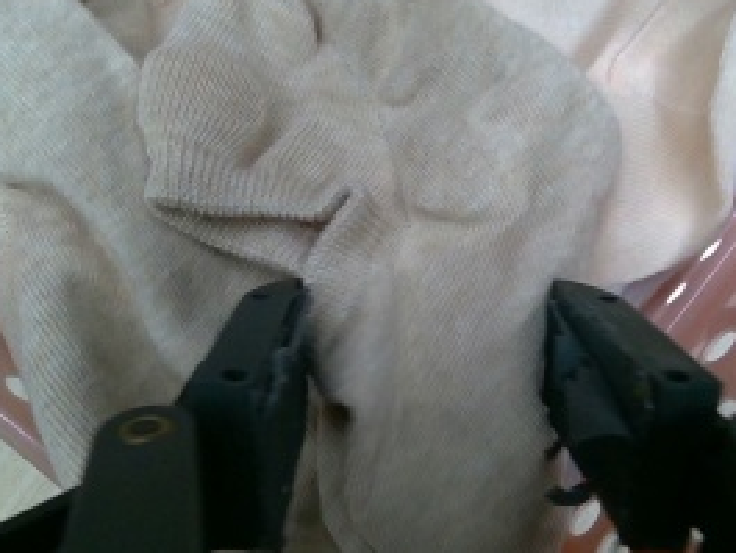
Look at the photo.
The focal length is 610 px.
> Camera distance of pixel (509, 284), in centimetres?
9.5 centimetres.
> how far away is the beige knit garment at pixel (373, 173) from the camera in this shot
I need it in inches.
3.9 inches.
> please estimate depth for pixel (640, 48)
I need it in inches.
4.9 inches.
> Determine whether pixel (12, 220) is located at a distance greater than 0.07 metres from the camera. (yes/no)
Yes.
